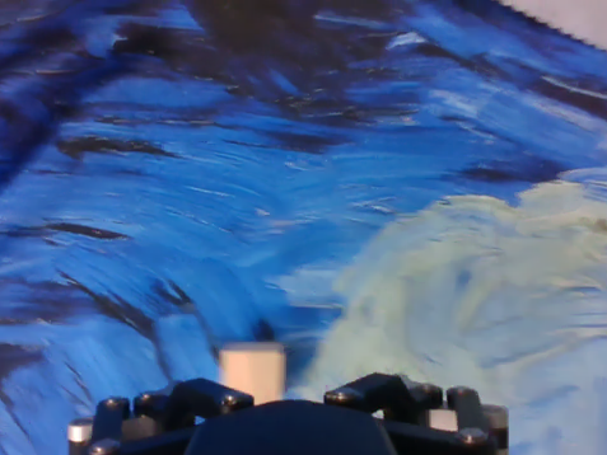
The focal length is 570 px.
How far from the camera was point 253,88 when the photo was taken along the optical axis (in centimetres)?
32.5

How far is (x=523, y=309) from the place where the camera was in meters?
0.315

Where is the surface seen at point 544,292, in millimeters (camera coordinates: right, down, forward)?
(131, 36, 317)

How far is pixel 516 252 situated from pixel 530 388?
0.238 feet

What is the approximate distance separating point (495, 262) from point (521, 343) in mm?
45

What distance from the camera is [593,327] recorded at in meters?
0.313

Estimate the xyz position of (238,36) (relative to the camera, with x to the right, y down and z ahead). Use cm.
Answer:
(-3.7, -10.9, 32.7)

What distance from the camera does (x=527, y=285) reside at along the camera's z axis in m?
0.318

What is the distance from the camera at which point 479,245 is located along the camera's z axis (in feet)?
1.052

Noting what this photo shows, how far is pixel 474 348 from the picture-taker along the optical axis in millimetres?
311

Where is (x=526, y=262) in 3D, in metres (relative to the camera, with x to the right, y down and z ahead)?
(0.123, 0.019, 0.320)

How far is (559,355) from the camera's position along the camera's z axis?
1.019ft

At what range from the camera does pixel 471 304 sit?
1.035ft

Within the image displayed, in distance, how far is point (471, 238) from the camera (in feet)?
1.052
